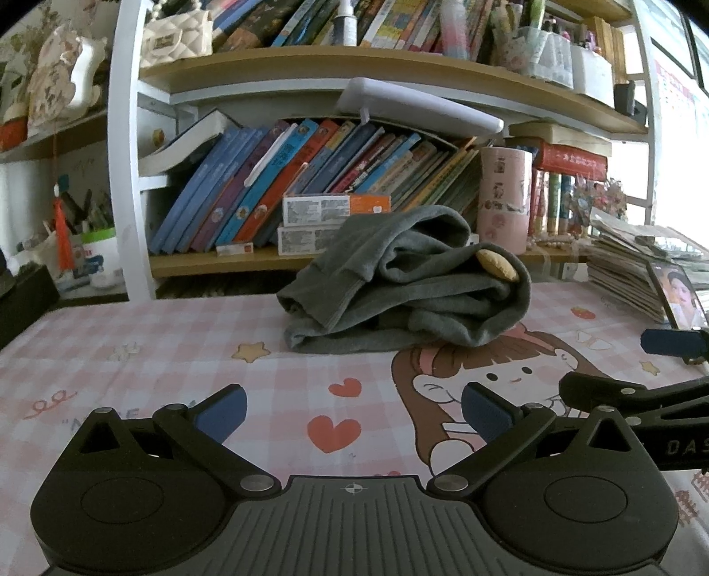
The wooden shelf seen at [265, 262] — depth?
43.2 cm

How far from the wooden shelf seen at [265, 262] is the grey garment seen at [399, 283]?
22.1 cm

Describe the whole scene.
A desk with a pink checked cover printed with hearts, stars and a cartoon girl stands in front of shelves packed with books and small items. A crumpled grey cloth lies on the desk near the shelves. Black gripper fingers reach in from the bottom and right of the view.

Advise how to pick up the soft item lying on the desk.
Pinch a raised fold of the fabric firmly and lift slowly so it doesn't drag nearby things along.

Guess how far pixel [85, 198] is from the lens.
50.2 cm

How far from the camera would you say the table mat seen at [177, 354] is?
27.9 cm

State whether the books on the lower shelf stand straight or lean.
Most of the books on the lower shelf are leaning to one side.

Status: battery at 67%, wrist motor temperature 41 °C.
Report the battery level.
67%

